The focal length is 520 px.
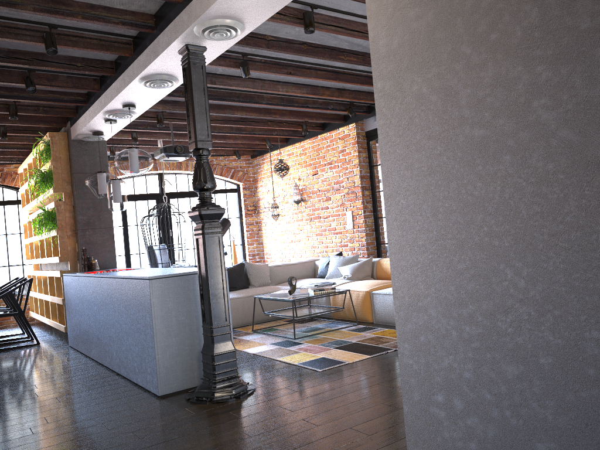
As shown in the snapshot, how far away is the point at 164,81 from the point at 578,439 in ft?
13.2

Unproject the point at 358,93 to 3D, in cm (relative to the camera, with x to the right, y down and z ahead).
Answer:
(71, -163, 629)

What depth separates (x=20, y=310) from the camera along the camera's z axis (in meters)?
6.19

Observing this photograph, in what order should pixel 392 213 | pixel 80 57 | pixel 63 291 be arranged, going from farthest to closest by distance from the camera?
pixel 63 291, pixel 80 57, pixel 392 213

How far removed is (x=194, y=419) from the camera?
3084 millimetres

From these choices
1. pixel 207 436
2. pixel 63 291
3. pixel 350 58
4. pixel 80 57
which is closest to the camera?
pixel 207 436

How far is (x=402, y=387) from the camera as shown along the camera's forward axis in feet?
6.49

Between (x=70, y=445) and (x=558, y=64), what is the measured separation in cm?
292

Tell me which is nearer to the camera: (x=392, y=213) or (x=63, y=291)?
(x=392, y=213)

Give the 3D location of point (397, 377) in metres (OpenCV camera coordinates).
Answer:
(0.67, 1.02, 3.57)

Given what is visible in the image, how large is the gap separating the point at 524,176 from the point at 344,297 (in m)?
4.17

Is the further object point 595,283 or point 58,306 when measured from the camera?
point 58,306

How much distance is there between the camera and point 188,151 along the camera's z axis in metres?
6.65

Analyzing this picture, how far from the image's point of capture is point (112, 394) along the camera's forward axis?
3785 mm

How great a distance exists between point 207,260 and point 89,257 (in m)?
3.21

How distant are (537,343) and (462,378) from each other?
0.32 m

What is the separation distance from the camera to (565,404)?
1.46 m

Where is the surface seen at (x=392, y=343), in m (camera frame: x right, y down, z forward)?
(0.82, 1.02, 4.59)

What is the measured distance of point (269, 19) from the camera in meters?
3.76

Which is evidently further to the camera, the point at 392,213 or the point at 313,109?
the point at 313,109

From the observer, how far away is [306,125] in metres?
7.75

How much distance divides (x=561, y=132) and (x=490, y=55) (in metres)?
0.34

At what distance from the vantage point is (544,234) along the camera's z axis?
1.48m
